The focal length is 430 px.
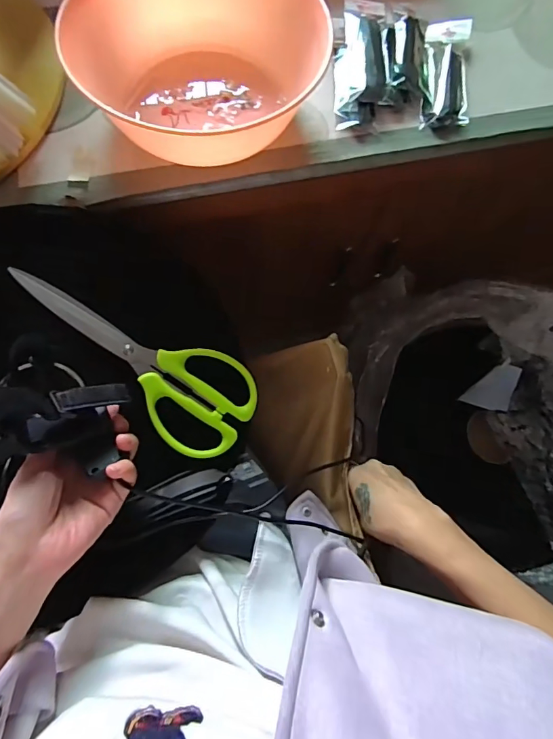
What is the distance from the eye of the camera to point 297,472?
480 mm

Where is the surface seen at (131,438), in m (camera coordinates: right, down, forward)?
(-0.111, 0.050, 0.332)

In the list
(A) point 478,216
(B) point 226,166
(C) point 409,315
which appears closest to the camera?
(B) point 226,166

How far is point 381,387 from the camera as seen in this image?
659 mm

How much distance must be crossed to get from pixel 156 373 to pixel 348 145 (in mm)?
309

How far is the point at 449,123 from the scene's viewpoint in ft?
1.48

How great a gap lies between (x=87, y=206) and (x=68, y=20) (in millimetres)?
167

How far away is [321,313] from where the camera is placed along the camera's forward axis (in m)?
0.73

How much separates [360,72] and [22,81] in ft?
1.21

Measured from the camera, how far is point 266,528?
396mm

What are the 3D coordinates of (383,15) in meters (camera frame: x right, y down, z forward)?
(0.127, -0.423, 0.486)

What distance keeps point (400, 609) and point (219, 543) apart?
0.22 meters

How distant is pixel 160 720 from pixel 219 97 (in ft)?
1.71

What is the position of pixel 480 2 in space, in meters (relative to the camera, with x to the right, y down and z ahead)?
(0.261, -0.472, 0.525)

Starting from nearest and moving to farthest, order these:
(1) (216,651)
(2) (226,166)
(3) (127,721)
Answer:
1. (3) (127,721)
2. (1) (216,651)
3. (2) (226,166)

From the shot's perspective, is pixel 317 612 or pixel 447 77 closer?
pixel 317 612

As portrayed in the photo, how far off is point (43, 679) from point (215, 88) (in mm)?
536

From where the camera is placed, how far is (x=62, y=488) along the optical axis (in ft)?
1.04

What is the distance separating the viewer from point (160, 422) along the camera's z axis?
15.77 inches

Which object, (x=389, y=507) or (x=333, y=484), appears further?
(x=333, y=484)

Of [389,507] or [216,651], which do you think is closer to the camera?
[216,651]

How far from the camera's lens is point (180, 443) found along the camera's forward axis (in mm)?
405

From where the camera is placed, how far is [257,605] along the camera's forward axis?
0.36 metres
